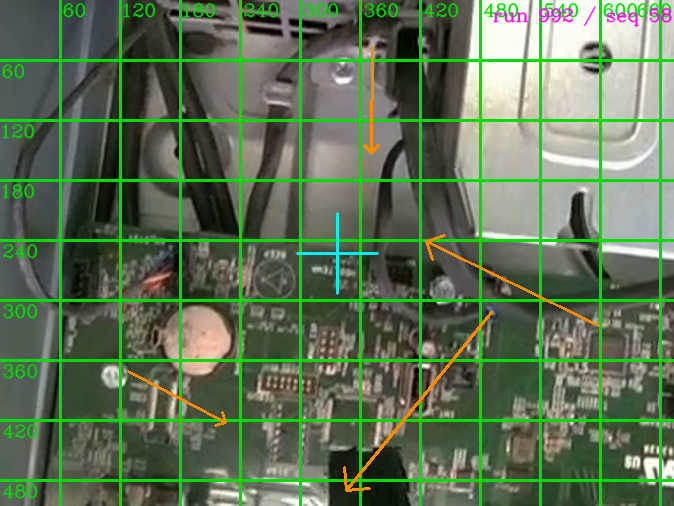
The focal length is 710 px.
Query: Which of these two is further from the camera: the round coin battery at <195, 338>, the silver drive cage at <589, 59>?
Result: The round coin battery is further.
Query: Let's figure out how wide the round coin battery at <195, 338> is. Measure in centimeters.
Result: About 2.0 cm.
